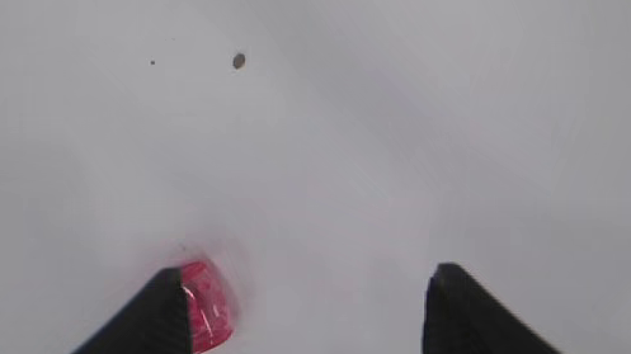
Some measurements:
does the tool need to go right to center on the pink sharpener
No.
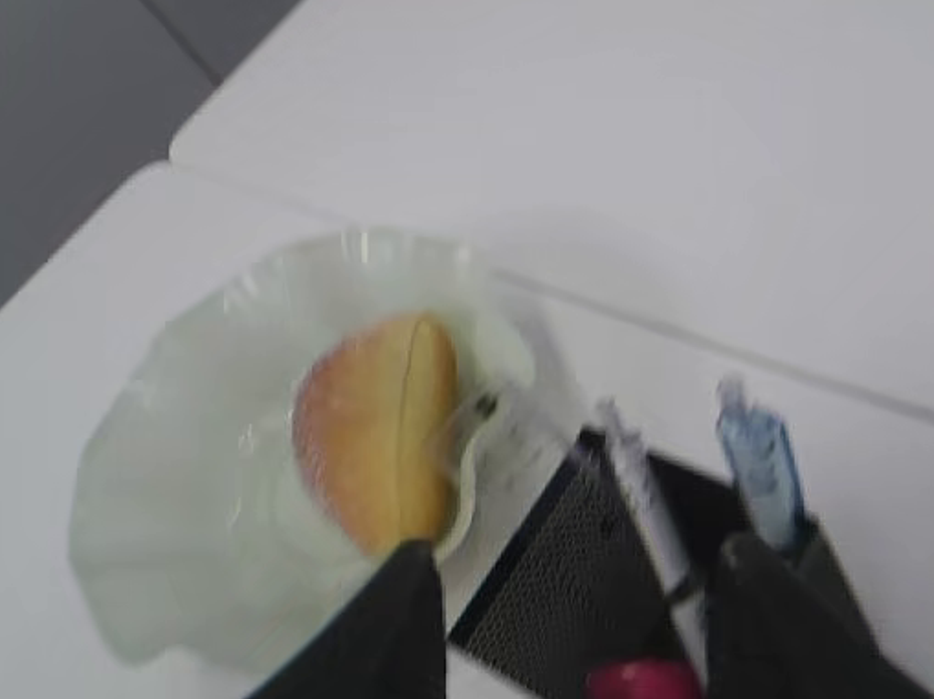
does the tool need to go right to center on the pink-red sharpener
Yes.
